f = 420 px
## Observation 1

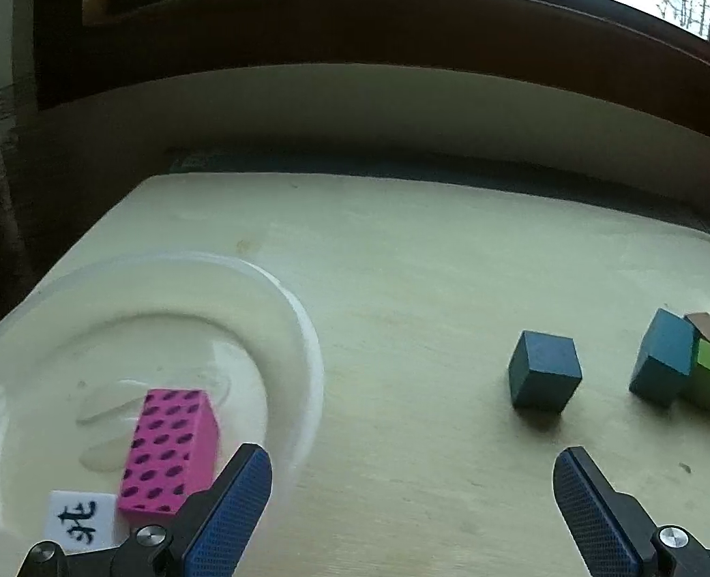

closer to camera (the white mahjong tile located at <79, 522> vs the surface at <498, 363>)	white mahjong tile located at <79, 522>
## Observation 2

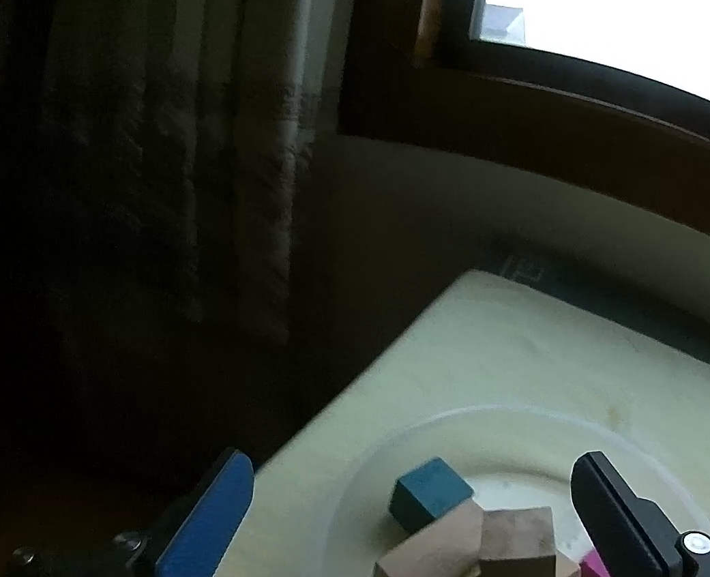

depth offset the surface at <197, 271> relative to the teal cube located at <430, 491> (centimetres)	43.0
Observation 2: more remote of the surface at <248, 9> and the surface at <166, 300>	surface at <166, 300>
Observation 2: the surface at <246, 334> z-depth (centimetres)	62.6
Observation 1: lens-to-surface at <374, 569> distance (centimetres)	13.3
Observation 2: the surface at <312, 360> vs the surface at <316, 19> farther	surface at <312, 360>
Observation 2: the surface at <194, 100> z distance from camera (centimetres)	51.4
